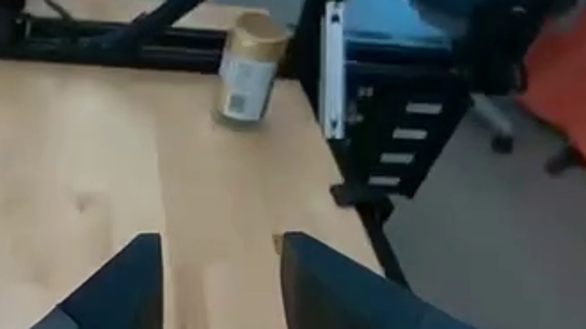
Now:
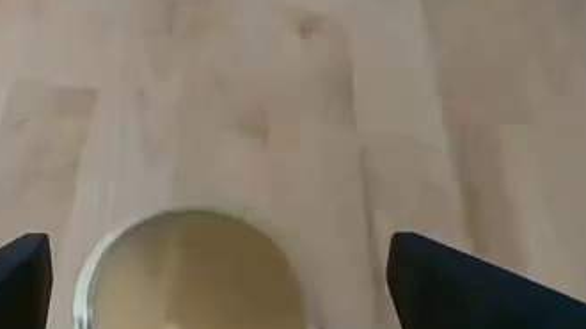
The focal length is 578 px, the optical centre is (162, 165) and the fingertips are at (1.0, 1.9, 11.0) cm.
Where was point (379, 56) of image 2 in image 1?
[130, 221]
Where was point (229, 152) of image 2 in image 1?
[24, 297]
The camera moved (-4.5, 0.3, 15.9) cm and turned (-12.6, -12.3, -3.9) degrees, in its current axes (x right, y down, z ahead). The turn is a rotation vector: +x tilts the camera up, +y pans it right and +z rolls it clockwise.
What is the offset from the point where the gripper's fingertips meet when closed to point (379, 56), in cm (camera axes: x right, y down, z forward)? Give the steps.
In image 1: (130, 221)
Lens distortion: small
Without the rotation = (130, 221) rotated by (12.6, 12.3, 3.9) degrees = (256, 95)
Disparity in x = 256 − 379 = -123 px
Pixels from centre = 256 − 162 = 94 px
Depth = (focal length × move right − pixels from centre × move ahead) ÷ disparity = (578 × (-4.5) − 94 × 15.9) ÷ (-123) = (-2601 − 1494.6) ÷ (-123) = -4095.6 ÷ (-123) = 33.3 cm
Right of the camera = (x − centre x) × depth ÷ focal length = (379 − 162) × 33.3 ÷ 578 = 12.5 cm
Down from the camera = (y − centre y) × depth ÷ focal length = (56 − 165) × 33.3 ÷ 578 = -6.3 cm
Offset = (right, down, depth) − fingertips = (12.5, -6.3, 33.3) − (1.0, 1.9, 11.0) = (11.5, -8.2, 22.3) cm
Between the fingers? no
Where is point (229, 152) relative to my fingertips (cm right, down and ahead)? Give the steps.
In image 1: (24, 297)
Lens distortion: small
Without the rotation = (24, 297) rotated by (12.6, 12.3, 3.9) degrees = (149, 160)
Disparity in x = 149 − 229 = -80 px
Pixels from centre = 149 − 162 = -13 px
Depth = (focal length × move right − pixels from centre × move ahead) ÷ disparity = (578 × (-4.5) − (-13) × 15.9) ÷ (-80) = (-2601 − (-206.7)) ÷ (-80) = -2394.3 ÷ (-80) = 29.9 cm
Right of the camera = (x − centre x) × depth ÷ focal length = (229 − 162) × 29.9 ÷ 578 = 3.5 cm
Down from the camera = (y − centre y) × depth ÷ focal length = (152 − 165) × 29.9 ÷ 578 = -0.7 cm
Offset = (right, down, depth) − fingertips = (3.5, -0.7, 29.9) − (1.0, 1.9, 11.0) = (2.5, -2.6, 18.9) cm
Between the fingers? no
